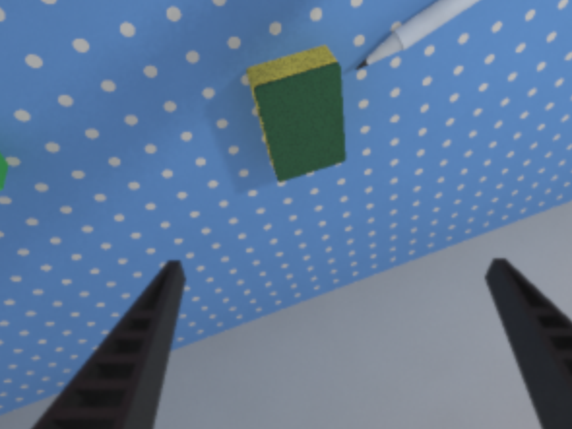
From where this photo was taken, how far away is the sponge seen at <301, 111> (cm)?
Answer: 33.5 cm
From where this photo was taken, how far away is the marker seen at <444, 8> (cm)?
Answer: 31.9 cm
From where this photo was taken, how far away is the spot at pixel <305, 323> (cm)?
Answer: 66.2 cm
